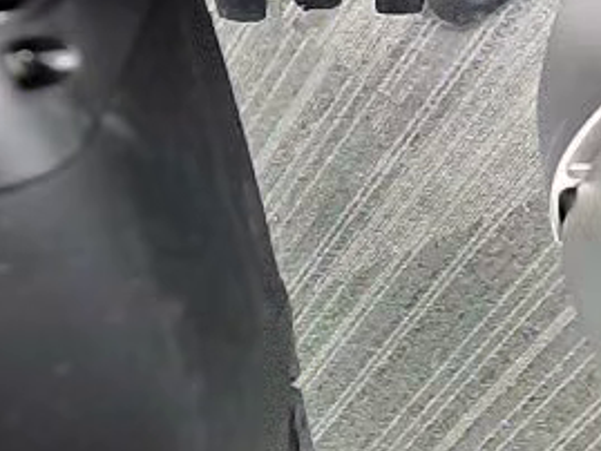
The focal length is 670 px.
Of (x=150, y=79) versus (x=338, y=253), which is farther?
(x=338, y=253)

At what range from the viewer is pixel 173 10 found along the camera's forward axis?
0.205ft

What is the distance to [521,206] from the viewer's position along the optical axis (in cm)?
61.7

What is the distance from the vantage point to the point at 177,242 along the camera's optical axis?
5.9 centimetres

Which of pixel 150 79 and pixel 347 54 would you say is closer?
pixel 150 79

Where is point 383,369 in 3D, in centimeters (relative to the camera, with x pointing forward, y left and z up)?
(73.1, -8.7, -15.1)

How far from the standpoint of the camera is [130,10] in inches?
2.16

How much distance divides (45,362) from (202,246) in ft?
0.050

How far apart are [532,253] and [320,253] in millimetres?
208

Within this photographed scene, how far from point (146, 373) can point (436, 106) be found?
56.9 cm

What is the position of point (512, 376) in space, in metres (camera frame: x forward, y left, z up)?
(0.695, -0.214, -0.152)

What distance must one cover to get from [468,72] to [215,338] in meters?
0.556

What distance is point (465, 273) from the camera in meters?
0.661

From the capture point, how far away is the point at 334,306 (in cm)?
71.7

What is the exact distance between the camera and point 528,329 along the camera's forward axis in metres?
0.669

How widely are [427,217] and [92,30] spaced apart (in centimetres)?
61.3

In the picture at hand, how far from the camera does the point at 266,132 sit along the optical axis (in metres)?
0.656

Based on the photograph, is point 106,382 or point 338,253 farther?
point 338,253

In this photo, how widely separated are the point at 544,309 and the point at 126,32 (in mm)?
658

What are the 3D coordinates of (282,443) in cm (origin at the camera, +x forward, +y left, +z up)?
(8.3, 0.2, -2.5)

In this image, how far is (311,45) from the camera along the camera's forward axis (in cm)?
60.9
